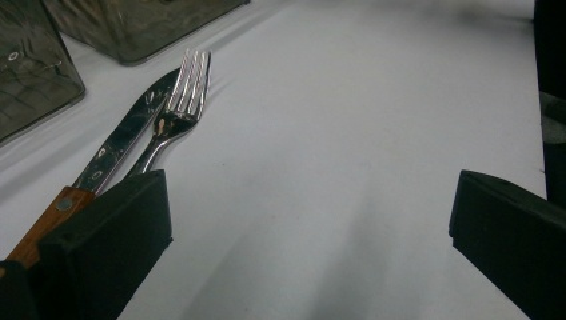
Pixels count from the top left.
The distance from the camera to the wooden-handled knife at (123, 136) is 6.1 inches.
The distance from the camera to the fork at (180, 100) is 7.2 inches.
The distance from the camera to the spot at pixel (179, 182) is 5.8 inches.
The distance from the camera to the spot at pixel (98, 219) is 2.4 inches.
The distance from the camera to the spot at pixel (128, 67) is 7.8 inches.
